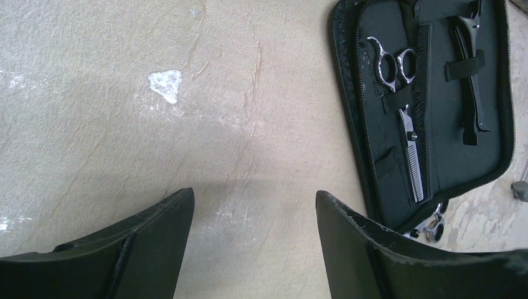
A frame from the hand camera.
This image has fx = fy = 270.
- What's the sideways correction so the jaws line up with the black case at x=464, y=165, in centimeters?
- Around 21.4 cm right.
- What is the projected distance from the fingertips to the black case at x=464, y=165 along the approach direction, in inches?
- Still 3.6 in.
